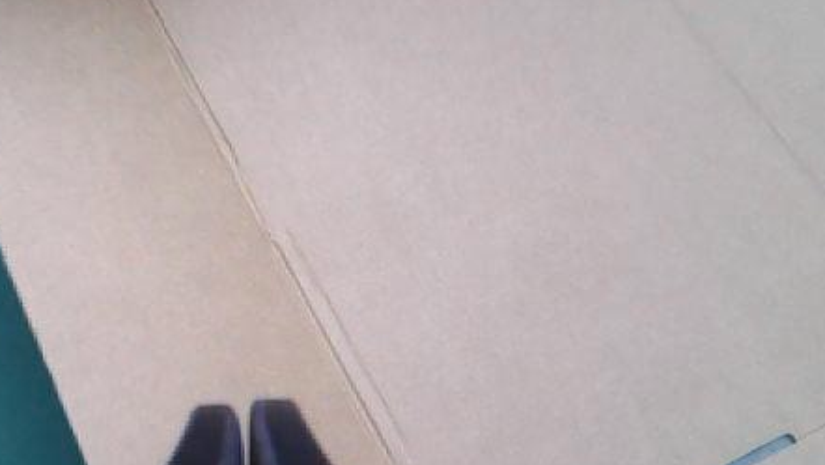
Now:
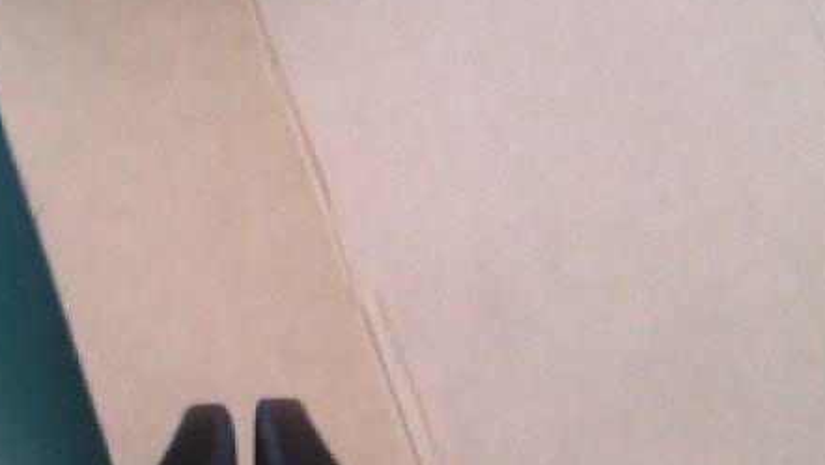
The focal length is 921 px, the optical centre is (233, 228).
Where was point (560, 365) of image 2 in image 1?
[456, 264]
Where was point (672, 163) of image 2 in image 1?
[526, 87]
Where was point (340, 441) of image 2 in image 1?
[266, 357]
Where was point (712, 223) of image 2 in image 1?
[570, 128]
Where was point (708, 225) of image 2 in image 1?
[567, 130]
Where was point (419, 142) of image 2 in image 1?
[307, 107]
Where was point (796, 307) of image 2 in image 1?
[662, 184]
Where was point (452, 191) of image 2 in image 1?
[340, 139]
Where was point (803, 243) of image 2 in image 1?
[657, 131]
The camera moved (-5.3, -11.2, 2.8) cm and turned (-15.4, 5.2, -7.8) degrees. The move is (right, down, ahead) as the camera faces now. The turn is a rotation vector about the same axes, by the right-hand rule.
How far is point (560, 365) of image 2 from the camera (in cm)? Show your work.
In image 1: (456, 264)
Lens distortion: small
Without the rotation = (456, 264) rotated by (15.4, -5.2, 7.8) degrees = (383, 40)
Disparity in y = 40 − 365 = -325 px
Pixels from centre = 40 − 228 = -188 px
Depth = (focal length × move down − pixels from centre × move ahead) / disparity = (921 × (-11.2) − (-188) × 2.8) / (-325) = (-10315.2 − (-526.4)) / (-325) = -9788.8 / (-325) = 30.1 cm
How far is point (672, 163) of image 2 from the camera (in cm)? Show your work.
In image 1: (526, 87)
Lens distortion: small
Without the rotation = (526, 87) rotated by (15.4, -5.2, 7.8) degrees = (489, -137)
Disparity in y = -137 − 163 = -300 px
Pixels from centre = -137 − 228 = -365 px
Depth = (focal length × move down − pixels from centre × move ahead) / disparity = (921 × (-11.2) − (-365) × 2.8) / (-300) = (-10315.2 − (-1022)) / (-300) = -9293.2 / (-300) = 31.0 cm
